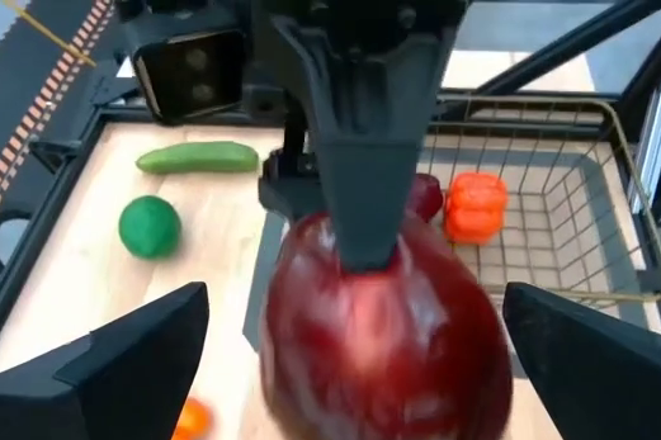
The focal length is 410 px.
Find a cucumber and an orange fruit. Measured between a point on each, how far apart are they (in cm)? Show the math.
Cucumber: pixel (217, 156), depth ≈ 54.0 cm
Orange fruit: pixel (194, 417), depth ≈ 37.6 cm
Offset in the image plane ≈ 27.1 cm
Depth offset = 54.0 - 37.6 = 16.4 cm
Distance = sqrt(offset in the image plane^2 + depth offset^2) = sqrt(27.1^2 + 16.4^2) = 31.7 cm
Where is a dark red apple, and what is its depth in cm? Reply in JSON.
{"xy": [386, 374], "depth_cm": 9.6}
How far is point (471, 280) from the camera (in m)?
0.115
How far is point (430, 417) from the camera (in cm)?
9.6
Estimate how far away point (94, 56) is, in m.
2.053
